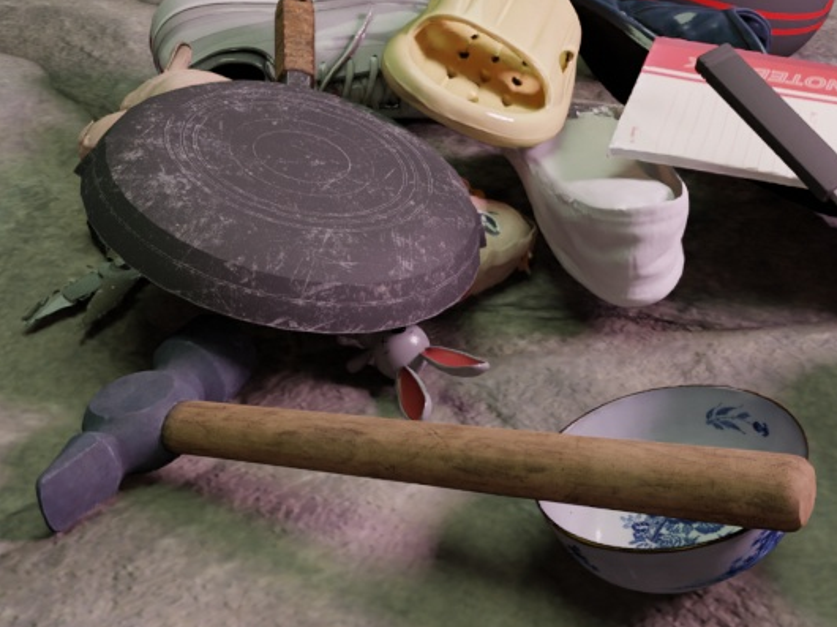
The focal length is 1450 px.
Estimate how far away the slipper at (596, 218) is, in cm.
85.7
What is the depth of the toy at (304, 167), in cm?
85.0
